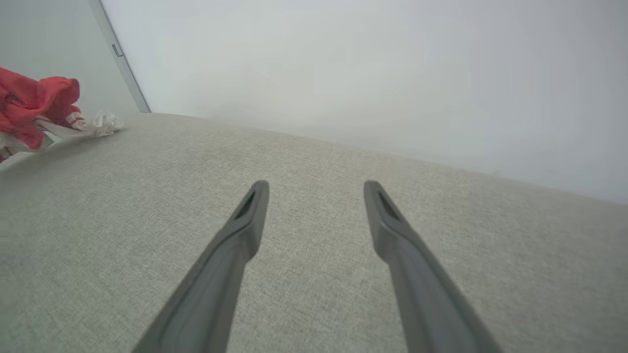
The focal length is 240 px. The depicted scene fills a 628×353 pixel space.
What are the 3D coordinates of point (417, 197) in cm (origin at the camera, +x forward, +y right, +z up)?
(24.3, 10.7, -2.4)

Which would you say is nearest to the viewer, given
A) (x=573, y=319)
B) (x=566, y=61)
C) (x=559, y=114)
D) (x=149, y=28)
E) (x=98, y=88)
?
(x=573, y=319)

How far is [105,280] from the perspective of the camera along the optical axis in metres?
0.181

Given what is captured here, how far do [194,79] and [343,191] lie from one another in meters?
0.624

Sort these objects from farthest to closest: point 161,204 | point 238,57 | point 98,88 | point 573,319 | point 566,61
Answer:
point 98,88
point 238,57
point 566,61
point 161,204
point 573,319

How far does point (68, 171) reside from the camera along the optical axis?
1.051ft

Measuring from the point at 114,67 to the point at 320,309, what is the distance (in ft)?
3.175

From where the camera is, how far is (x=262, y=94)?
0.584 m

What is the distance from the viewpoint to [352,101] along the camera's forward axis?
48.5cm

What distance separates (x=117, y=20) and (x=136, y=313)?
0.892m

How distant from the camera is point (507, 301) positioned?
6.07 inches

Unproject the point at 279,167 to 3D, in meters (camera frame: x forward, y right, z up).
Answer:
(0.299, -0.041, 0.008)

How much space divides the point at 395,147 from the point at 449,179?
22.9 centimetres

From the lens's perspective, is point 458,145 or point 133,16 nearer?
point 458,145

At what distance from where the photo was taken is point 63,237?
21.8 cm

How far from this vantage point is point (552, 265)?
17.4cm

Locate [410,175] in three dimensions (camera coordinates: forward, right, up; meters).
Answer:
(0.281, 0.115, -0.001)

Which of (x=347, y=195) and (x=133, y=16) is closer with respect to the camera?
(x=347, y=195)

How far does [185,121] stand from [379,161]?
394 mm

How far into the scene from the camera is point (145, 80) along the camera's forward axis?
776mm

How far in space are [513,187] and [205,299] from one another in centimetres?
32.4

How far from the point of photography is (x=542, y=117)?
357 mm

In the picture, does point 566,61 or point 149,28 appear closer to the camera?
point 566,61
